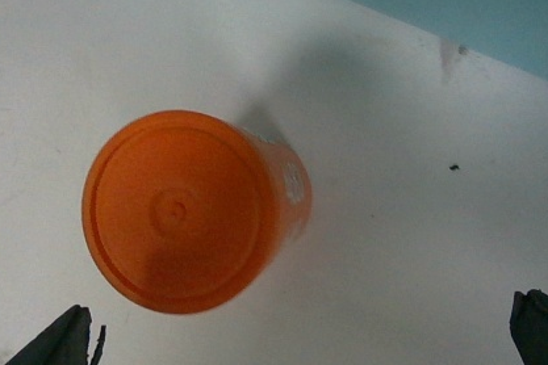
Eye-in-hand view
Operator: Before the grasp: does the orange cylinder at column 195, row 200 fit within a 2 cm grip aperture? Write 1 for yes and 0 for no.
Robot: 0
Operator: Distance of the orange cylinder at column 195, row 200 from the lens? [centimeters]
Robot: 11.4 cm
